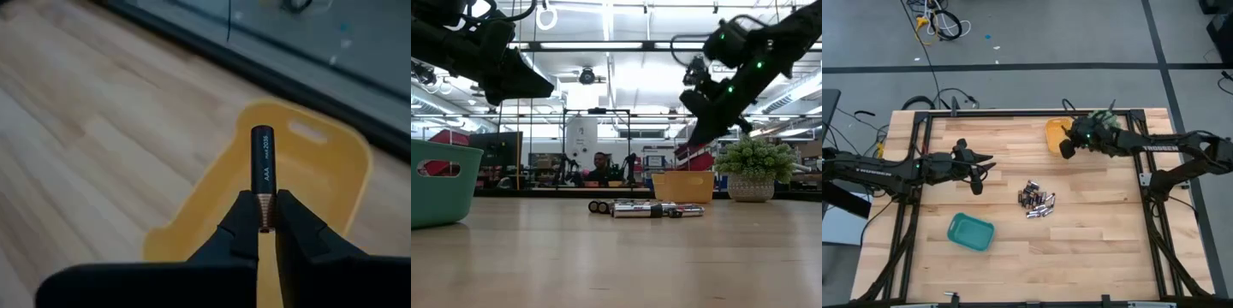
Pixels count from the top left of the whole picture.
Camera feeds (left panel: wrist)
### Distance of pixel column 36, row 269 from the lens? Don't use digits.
Twenty-three centimetres.

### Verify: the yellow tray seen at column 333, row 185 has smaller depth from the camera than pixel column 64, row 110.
Yep.

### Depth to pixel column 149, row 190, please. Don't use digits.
Twenty-six centimetres.

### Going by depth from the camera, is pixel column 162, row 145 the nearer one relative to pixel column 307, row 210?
Nope.

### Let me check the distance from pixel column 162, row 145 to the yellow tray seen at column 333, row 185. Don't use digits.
Sixteen centimetres.

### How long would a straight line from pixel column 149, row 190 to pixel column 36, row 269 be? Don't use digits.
Eleven centimetres.

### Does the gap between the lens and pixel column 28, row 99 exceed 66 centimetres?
Nope.

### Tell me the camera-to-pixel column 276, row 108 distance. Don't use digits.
Twenty-one centimetres.

